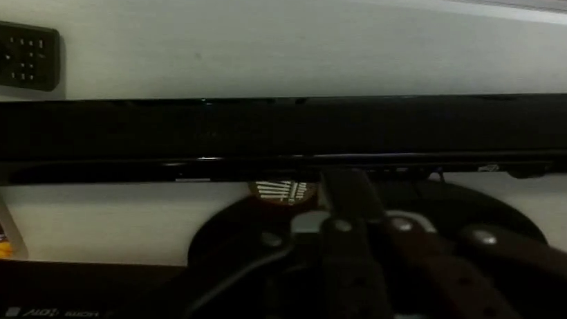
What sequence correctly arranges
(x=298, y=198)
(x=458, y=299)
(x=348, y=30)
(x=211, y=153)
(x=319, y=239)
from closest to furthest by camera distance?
(x=458, y=299)
(x=319, y=239)
(x=211, y=153)
(x=348, y=30)
(x=298, y=198)

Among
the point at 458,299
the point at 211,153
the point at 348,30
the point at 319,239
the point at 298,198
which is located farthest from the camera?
the point at 298,198

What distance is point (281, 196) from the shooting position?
0.510 meters

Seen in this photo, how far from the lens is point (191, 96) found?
1.603 feet

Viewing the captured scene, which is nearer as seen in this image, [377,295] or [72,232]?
[377,295]

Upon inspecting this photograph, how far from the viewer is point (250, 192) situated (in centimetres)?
53.4

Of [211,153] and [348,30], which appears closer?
[211,153]

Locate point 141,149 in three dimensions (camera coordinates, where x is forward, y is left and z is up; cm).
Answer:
(42.1, 12.0, 0.9)

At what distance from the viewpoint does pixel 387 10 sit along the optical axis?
1.524 ft

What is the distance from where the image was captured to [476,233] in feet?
0.413

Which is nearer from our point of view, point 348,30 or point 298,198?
point 348,30

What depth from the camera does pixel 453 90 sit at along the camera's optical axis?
1.655ft

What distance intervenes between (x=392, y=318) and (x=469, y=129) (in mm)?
388

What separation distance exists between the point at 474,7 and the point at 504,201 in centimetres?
21.8

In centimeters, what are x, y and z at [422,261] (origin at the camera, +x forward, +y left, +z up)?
(10.9, -2.9, -2.1)

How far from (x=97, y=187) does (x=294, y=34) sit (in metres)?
0.256

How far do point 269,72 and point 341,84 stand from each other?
7.1cm

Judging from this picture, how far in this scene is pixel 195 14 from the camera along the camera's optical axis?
453mm

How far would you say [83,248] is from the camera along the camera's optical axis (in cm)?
55.8

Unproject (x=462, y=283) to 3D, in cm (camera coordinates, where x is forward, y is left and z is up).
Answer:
(10.0, -3.4, -2.4)

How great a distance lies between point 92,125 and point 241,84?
144 mm

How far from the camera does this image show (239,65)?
1.567ft

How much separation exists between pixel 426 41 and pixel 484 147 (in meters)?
0.114
